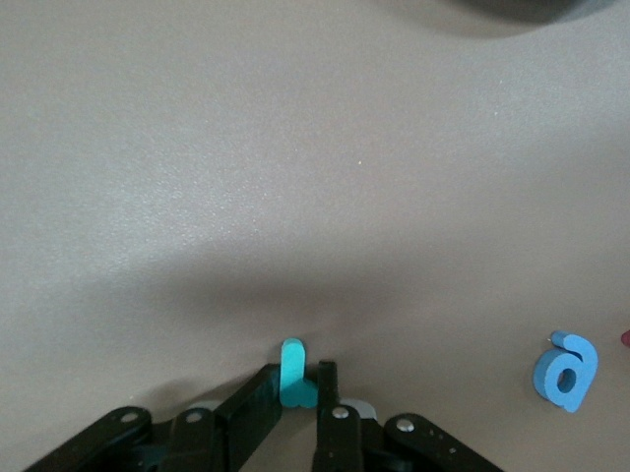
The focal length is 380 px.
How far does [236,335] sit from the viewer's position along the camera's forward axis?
0.153 metres

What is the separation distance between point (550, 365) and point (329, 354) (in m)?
0.104

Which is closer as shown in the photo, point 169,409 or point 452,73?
point 169,409

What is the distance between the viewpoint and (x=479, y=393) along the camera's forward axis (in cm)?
17.4

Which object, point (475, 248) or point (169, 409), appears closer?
point (169, 409)

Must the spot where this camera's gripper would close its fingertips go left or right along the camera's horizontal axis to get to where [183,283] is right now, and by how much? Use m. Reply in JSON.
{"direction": "left", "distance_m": 0.043}

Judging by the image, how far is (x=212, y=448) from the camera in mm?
95

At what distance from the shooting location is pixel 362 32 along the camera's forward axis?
16.6 cm

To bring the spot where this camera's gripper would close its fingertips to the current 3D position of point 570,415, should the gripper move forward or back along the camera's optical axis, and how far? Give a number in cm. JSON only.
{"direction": "forward", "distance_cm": 1.9}

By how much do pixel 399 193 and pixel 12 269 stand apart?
0.154 meters

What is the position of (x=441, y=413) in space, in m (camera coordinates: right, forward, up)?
(0.055, 0.170, -0.078)

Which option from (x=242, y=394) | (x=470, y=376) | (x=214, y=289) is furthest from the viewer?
(x=470, y=376)

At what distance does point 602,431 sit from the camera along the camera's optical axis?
0.186 m

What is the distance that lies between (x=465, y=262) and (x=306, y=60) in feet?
0.371

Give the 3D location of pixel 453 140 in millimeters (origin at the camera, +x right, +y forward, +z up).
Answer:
(62, 173, 46)

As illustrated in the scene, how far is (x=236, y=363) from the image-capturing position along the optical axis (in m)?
0.153

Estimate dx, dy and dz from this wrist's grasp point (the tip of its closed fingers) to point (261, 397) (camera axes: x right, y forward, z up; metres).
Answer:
(-0.010, -0.029, 0.006)

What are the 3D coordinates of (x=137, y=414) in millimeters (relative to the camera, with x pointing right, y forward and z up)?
(-54, 114, -52)

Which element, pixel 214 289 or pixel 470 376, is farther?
pixel 470 376

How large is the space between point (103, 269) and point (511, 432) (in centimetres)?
19.2

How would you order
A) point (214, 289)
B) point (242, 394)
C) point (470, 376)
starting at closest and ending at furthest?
point (242, 394) < point (214, 289) < point (470, 376)

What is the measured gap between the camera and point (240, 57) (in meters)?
0.156

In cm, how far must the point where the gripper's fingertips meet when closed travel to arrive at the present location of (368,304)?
4.7

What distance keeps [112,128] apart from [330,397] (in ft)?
0.423

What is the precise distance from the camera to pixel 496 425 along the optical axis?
0.575 feet

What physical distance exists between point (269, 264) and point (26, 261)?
0.089 m

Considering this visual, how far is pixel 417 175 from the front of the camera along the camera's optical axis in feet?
0.557
